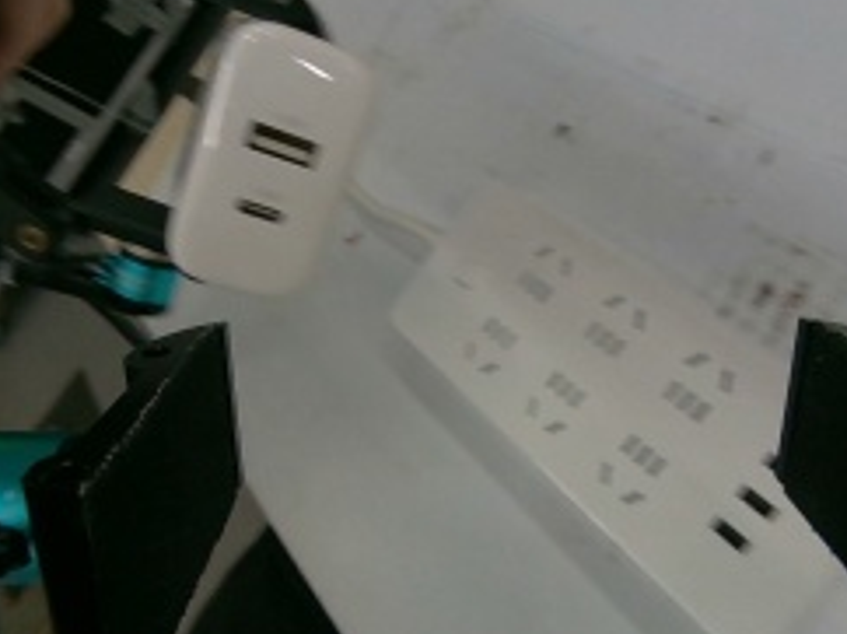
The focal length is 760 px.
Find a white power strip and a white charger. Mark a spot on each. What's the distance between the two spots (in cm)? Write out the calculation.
White power strip: pixel (635, 397), depth: about 28.7 cm
White charger: pixel (285, 110), depth: about 14.8 cm
Offset in the image plane: about 12.7 cm
Depth offset = 28.7 - 14.8 = 13.9 cm
Total distance = sqrt(offset in the image plane^2 + depth offset^2) = sqrt(12.7^2 + 13.9^2) = 18.8 cm
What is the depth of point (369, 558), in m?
0.369
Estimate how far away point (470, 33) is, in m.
0.443
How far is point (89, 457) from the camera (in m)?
0.068
